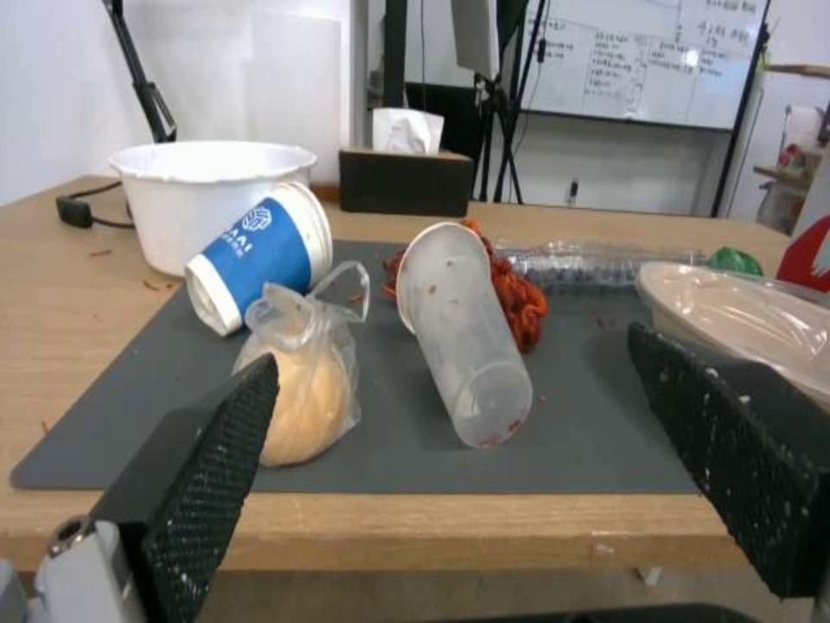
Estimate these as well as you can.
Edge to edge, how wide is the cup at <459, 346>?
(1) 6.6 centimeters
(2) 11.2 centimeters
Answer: (1) 6.6 centimeters
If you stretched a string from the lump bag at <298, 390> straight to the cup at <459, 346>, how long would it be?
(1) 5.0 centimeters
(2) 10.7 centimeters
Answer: (2) 10.7 centimeters
